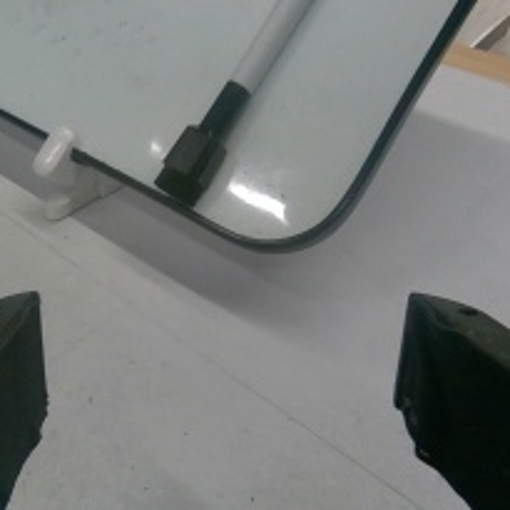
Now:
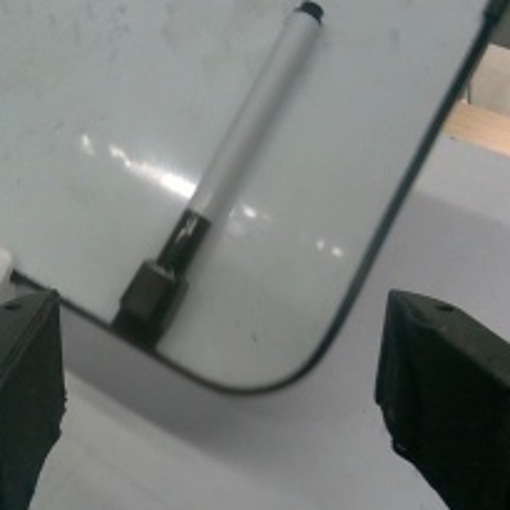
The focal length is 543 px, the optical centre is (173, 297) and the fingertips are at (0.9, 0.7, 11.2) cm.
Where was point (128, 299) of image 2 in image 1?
[170, 158]
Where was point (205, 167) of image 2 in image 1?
[247, 46]
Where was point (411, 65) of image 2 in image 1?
out of view
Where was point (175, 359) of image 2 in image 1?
[210, 219]
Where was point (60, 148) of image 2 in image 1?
[123, 43]
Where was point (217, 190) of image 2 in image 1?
[257, 64]
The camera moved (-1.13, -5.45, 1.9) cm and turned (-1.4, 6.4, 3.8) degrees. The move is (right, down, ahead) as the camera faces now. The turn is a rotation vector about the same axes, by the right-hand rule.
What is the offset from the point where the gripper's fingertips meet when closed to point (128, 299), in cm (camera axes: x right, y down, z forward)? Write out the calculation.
Match in image 1: (170, 158)
Lens distortion: small
Corrected for the turn = (170, 158) rotated by (1.4, -6.4, -3.8) degrees = (99, 145)
Disparity in y = 145 - 299 = -154 px
Pixels from centre = 145 - 297 = -152 px
Depth = (focal length * move down - pixels from centre * move ahead) / disparity = (543 * (-5.45) - (-152) * 1.9) / (-154) = (-2959.35 - (-288.8)) / (-154) = -2670.55 / (-154) = 17.3 cm
Right of the camera = (x - centre x) * depth / focal length = (128 - 173) * 17.3 / 543 = -1.4 cm
Down from the camera = (y - centre y) * depth / focal length = (299 - 297) * 17.3 / 543 = 0.1 cm
From the fingertips = (right, down, depth) - fingertips = (-1.4, 0.1, 17.3) - (0.9, 0.7, 11.2) = (-2.3, -0.6, 6.1) cm
Is that point where the fingertips would close? no
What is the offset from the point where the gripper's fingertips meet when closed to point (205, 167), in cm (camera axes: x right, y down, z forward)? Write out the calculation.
Match in image 1: (247, 46)
Lens distortion: small
Corrected for the turn = (247, 46) rotated by (1.4, -6.4, -3.8) degrees = (169, 29)
Disparity in y = 29 - 167 = -138 px
Pixels from centre = 29 - 297 = -268 px
Depth = (focal length * move down - pixels from centre * move ahead) / disparity = (543 * (-5.45) - (-268) * 1.9) / (-138) = (-2959.35 - (-509.2)) / (-138) = -2450.15 / (-138) = 17.8 cm
Right of the camera = (x - centre x) * depth / focal length = (205 - 173) * 17.8 / 543 = 1.0 cm
Down from the camera = (y - centre y) * depth / focal length = (167 - 297) * 17.8 / 543 = -4.3 cm
From the fingertips = (right, down, depth) - fingertips = (1.0, -4.3, 17.8) - (0.9, 0.7, 11.2) = (0.1, -5.0, 6.6) cm
Is that point where the fingertips would close? no
